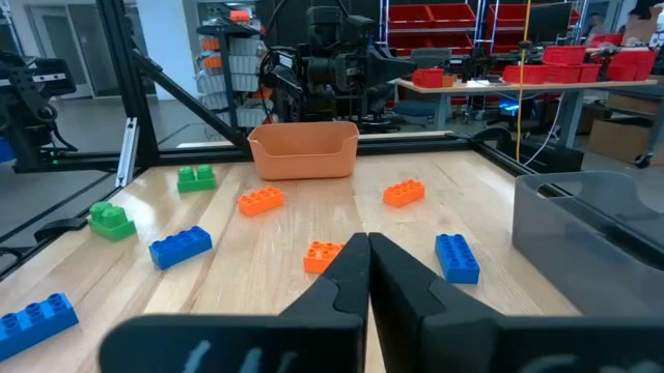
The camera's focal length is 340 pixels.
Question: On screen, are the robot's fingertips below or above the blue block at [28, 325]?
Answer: Above

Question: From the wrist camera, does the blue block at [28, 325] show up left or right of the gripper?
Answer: Left

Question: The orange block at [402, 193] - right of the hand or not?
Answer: Yes

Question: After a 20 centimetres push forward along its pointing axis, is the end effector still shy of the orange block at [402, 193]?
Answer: Yes

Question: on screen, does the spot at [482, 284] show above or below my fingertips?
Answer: Below

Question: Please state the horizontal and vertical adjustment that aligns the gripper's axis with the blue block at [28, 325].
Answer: Left 270 millimetres; down 153 millimetres

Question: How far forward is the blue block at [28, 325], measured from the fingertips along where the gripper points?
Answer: 128 millimetres

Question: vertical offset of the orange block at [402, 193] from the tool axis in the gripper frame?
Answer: Down 131 millimetres

